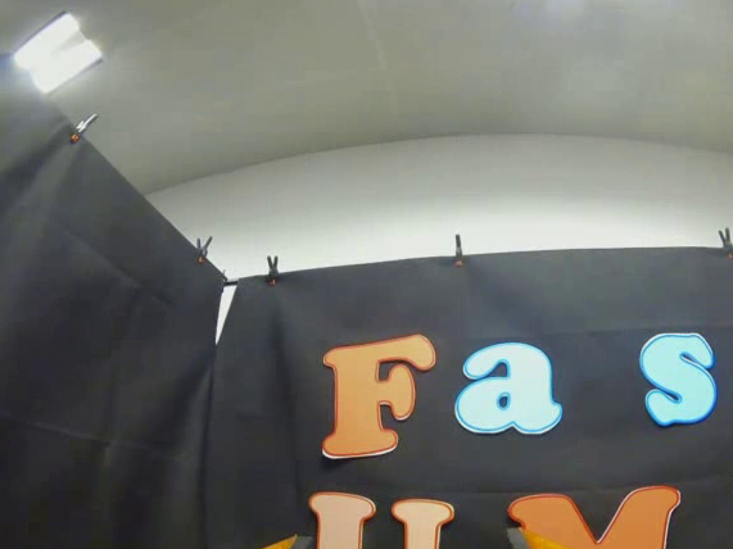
the point at 630,452/the point at 230,361 farther from lens - The point at 230,361
deeper object, the point at 312,431 vs the point at 533,476 - The point at 312,431
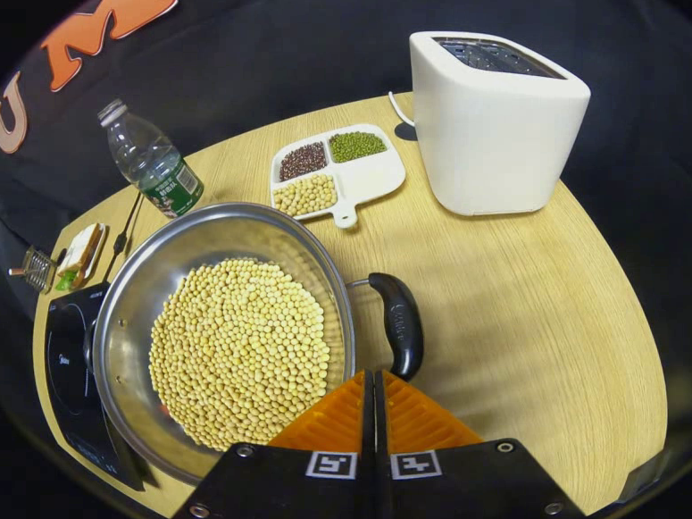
the pot handle seen at 400,325/the point at 512,286 farther from lens - The point at 512,286
deeper object, the wooden table seen at 538,325 vs the point at 544,128 - The wooden table seen at 538,325
